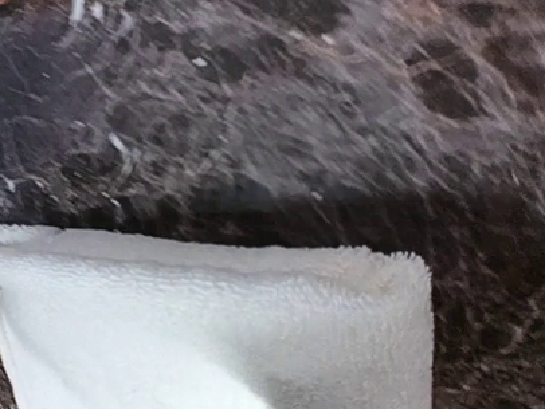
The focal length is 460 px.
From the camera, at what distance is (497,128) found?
3.43 inches

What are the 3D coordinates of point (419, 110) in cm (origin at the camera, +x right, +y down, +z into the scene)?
(3.2, -2.0, 9.6)

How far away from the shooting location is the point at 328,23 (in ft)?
0.337

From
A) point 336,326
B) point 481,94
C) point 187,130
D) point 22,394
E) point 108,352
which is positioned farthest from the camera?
point 22,394

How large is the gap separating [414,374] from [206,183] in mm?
78

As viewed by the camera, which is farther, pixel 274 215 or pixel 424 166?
pixel 274 215

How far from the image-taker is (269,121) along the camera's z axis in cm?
11.7

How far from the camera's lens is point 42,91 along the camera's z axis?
6.81 inches

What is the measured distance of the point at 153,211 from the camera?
5.80 inches

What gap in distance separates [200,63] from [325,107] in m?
0.041

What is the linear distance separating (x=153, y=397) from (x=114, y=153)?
0.092 metres

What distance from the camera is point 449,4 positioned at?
8.7 cm

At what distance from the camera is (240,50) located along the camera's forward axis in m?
0.117

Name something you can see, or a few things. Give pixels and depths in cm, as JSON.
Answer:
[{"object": "folded cream-white towel", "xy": [226, 347], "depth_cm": 13.1}]

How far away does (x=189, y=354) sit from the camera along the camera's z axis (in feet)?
0.461

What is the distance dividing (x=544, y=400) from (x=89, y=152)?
164 millimetres

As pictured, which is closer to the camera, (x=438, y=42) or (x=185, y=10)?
(x=438, y=42)

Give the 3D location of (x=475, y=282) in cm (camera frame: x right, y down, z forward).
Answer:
(4.6, 1.7, 9.5)
